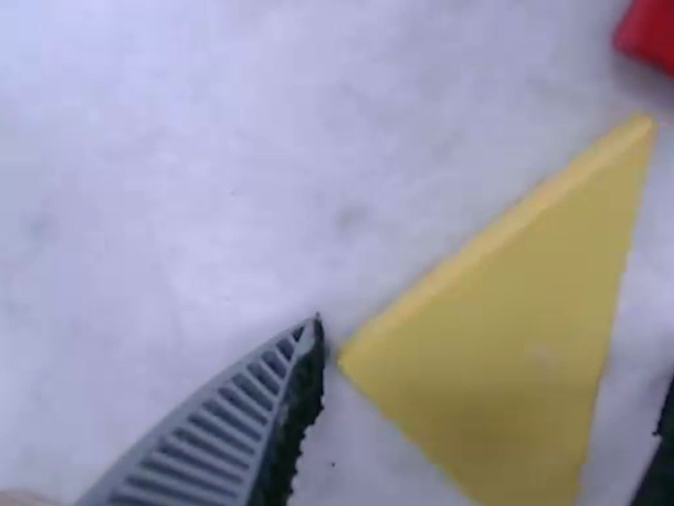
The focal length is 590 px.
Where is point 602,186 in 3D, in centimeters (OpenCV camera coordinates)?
(4.4, -1.1, 9.7)

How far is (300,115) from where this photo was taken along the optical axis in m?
0.101

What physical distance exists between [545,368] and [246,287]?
5.8cm

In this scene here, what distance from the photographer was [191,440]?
9.1cm

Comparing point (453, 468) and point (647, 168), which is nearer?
point (647, 168)

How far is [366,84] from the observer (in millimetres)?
98

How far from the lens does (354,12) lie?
0.309 ft

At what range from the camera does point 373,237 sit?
0.353 ft

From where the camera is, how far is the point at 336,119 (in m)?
0.101

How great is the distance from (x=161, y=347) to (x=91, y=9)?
0.063m

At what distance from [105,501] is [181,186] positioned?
0.171 ft

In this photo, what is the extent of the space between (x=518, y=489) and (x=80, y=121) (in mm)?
109

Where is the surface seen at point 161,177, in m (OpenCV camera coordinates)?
(-0.031, -0.014, 0.108)

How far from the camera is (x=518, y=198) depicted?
10.2cm

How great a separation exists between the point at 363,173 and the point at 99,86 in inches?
1.88

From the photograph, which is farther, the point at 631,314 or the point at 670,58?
the point at 631,314

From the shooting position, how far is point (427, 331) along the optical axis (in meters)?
0.110

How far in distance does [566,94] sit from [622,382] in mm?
56

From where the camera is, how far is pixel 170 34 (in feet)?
0.323

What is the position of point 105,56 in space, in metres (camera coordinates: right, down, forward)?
(-0.039, -0.033, 0.101)
